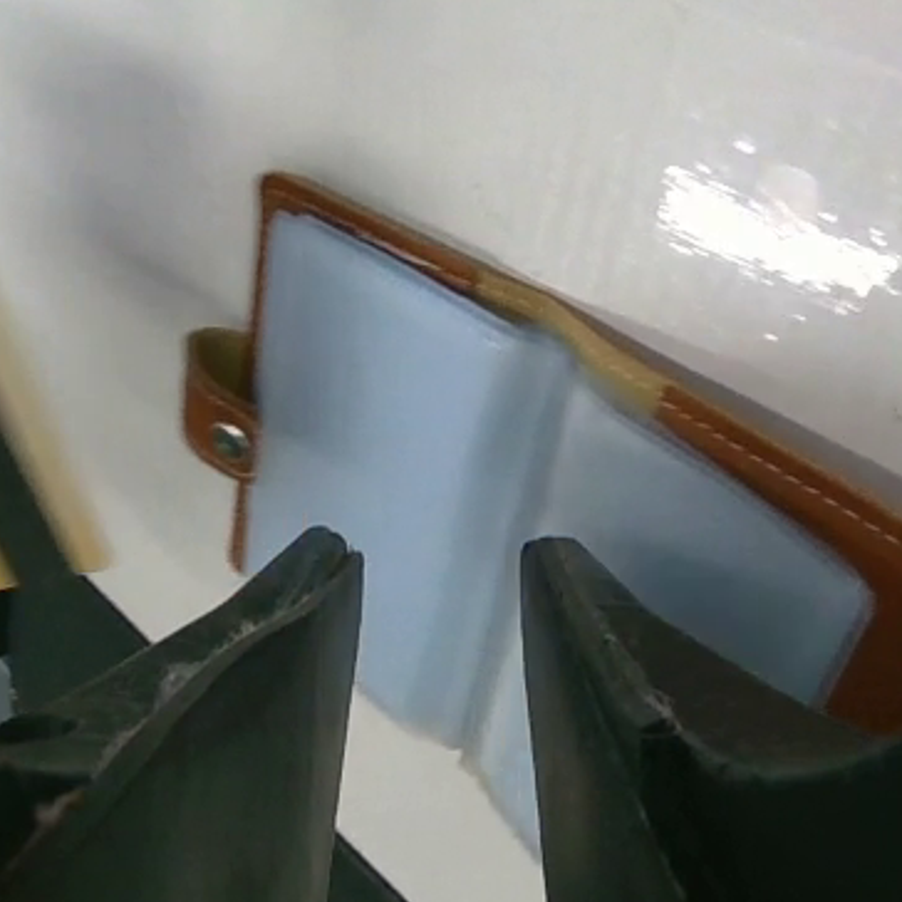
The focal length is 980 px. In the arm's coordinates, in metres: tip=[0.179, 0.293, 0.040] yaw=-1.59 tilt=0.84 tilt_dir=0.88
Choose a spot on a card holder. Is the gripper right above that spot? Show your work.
Card holder: at (415, 402)
Going straight down, the gripper lands at: (537, 493)
Gap right in the picture ≈ -0.027 m
Gap up in the picture ≈ 0.010 m
Picture right, in the arm's axes = (cos(yaw), sin(yaw)) = (cos(-1.59), sin(-1.59)) = (-0.019, -1.000)
Picture up, in the arm's axes = (-sin(yaw), cos(yaw)) = (1.000, -0.019)
Move = gap right × picture right + gap up × picture up = -0.027 × (-0.019, -1.000) + 0.010 × (1.000, -0.019) = (0.011, 0.027) m
Goal = tip + move = (0.179, 0.293) + (0.011, 0.027) = (0.190, 0.320) m
Distance to move = √(0.011² + 0.027²) = 0.029 m
Lined up (within 0.02 m)? 0.029 ≥ 0.02, so no
